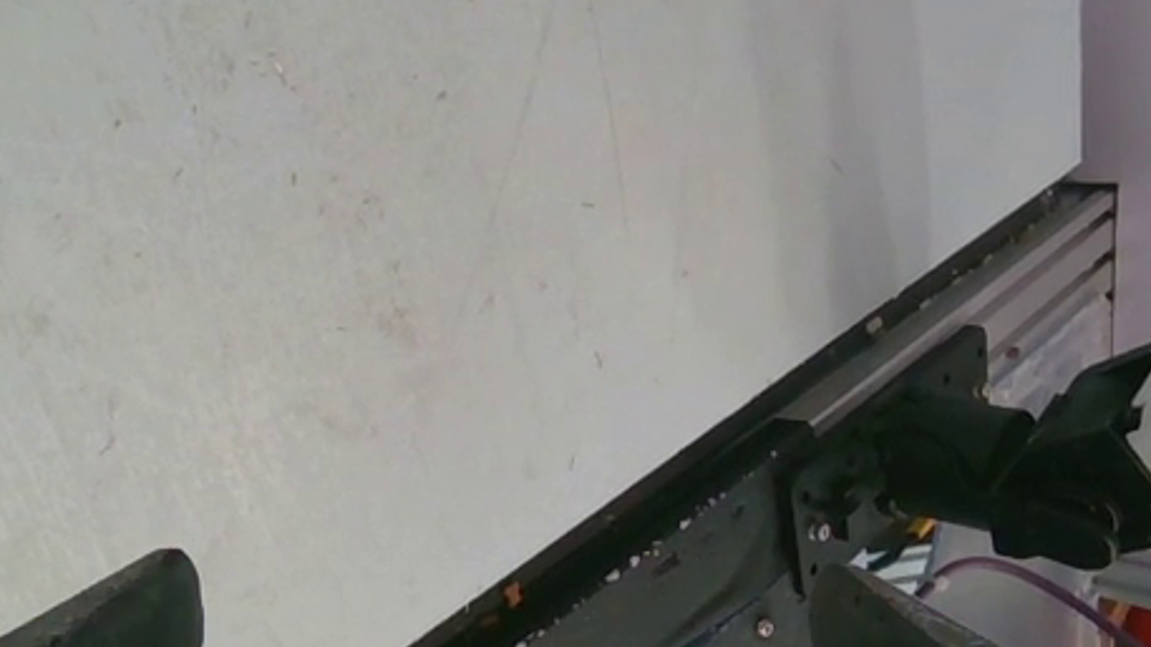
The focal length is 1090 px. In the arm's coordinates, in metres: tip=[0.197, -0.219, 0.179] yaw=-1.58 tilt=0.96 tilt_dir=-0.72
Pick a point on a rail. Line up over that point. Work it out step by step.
Rail: at (646, 602)
Going straight down, the gripper lands at: (36, 425)
Error right in the picture ≈ 0.241 m
Error up in the picture ≈ -0.107 m
Picture right, in the arm's axes = (cos(yaw), sin(yaw)) = (cos(-1.58), sin(-1.58)) = (-0.009, -1.000)
Picture up, in the arm's axes = (-sin(yaw), cos(yaw)) = (1.000, -0.009)
Move = error right × picture right + error up × picture up = 0.241 × (-0.009, -1.000) + (-0.107) × (1.000, -0.009) = (-0.109, -0.240) m
Goal = tip + move = (0.197, -0.219) + (-0.109, -0.240) = (0.088, -0.459) m
Distance to move = √((-0.109)² + (-0.240)²) = 0.264 m
Lined up before moving (within 0.02 m)? 0.264 ≥ 0.02, so no
